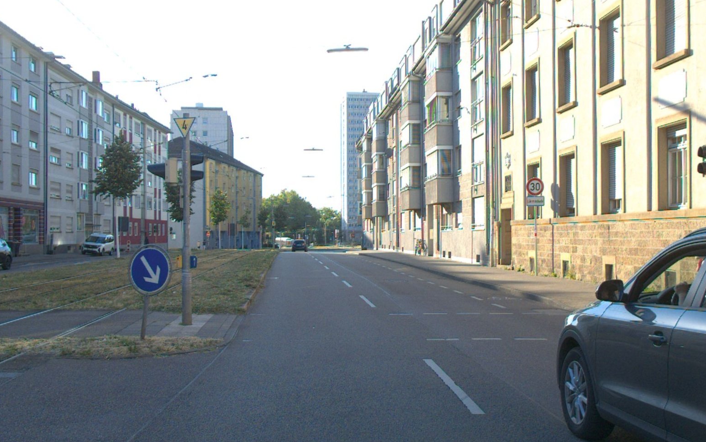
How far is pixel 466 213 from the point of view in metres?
36.9

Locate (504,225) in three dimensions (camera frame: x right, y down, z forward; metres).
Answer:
(6.38, 0.17, 31.03)

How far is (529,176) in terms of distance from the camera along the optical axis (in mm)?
27612

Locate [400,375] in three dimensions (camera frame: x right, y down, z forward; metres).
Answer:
(0.54, 1.65, 8.29)

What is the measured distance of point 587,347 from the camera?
5.65m

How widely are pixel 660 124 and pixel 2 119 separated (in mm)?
47245

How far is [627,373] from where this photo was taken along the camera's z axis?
4.93 meters

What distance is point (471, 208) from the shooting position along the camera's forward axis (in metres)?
35.7

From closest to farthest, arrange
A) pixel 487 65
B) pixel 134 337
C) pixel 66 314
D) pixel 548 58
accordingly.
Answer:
1. pixel 134 337
2. pixel 66 314
3. pixel 548 58
4. pixel 487 65

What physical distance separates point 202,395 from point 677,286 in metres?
4.58

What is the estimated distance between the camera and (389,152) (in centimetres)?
6332

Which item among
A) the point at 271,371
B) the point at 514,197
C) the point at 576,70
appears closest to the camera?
the point at 271,371

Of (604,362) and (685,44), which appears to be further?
(685,44)

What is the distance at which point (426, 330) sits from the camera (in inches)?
492

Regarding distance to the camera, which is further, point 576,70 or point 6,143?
point 6,143

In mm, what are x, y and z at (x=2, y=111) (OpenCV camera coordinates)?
(-24828, -7384, 52173)

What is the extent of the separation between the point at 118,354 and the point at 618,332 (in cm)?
644

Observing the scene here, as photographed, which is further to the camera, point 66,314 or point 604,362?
point 66,314

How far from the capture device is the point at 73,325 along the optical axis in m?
12.5

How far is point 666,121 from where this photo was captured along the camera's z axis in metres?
17.6

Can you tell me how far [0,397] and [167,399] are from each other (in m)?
1.56

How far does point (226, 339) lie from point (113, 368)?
2.60 meters

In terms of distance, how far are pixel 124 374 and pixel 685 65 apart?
14133 millimetres
